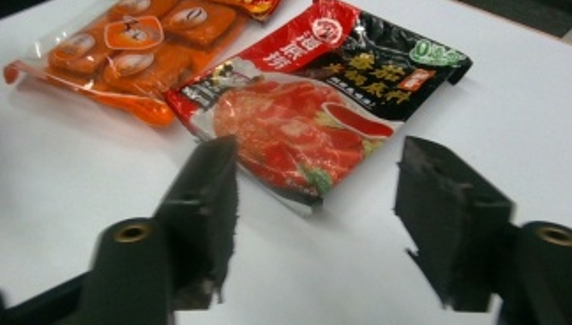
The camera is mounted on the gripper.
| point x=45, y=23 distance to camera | 15.6 inches |
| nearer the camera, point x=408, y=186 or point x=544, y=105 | point x=408, y=186 |
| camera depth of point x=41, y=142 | 11.5 inches |
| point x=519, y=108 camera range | 11.9 inches |
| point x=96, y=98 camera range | 12.0 inches |
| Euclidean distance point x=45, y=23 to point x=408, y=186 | 17.5 inches |
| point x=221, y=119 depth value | 10.2 inches |
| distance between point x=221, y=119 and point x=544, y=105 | 10.0 inches |
